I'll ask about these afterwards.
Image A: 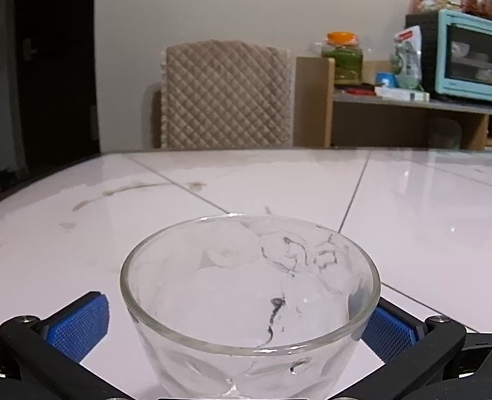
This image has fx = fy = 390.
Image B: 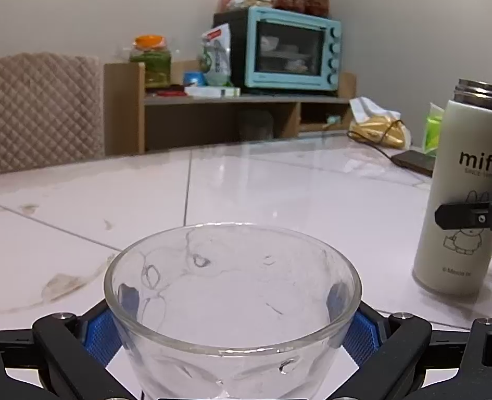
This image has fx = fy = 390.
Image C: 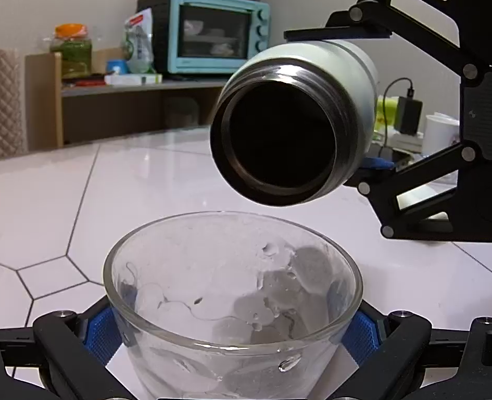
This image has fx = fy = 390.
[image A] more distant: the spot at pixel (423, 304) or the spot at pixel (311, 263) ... spot at pixel (423, 304)
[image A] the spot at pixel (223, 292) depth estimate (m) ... 0.154
